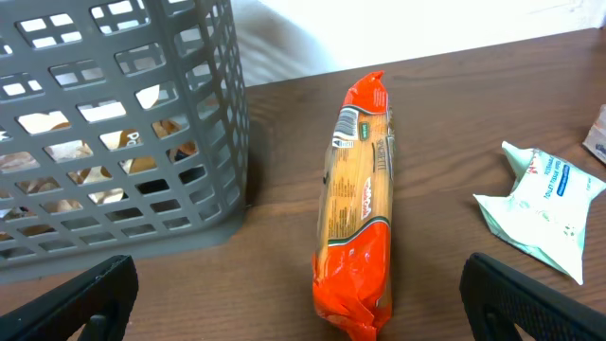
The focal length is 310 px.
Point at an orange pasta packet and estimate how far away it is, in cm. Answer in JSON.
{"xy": [352, 288], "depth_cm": 17.7}
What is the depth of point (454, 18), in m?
0.54
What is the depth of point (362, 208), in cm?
23.8
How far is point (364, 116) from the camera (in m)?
0.35
